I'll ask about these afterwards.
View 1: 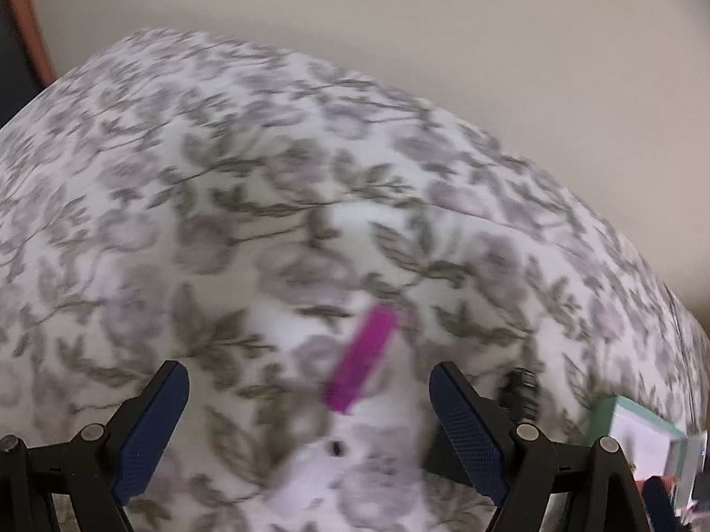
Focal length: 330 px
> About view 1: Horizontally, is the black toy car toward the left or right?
Right
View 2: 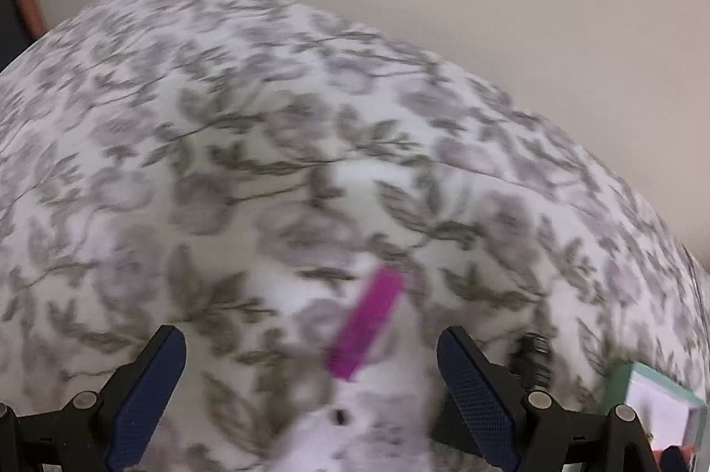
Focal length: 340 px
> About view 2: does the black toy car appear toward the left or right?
Right
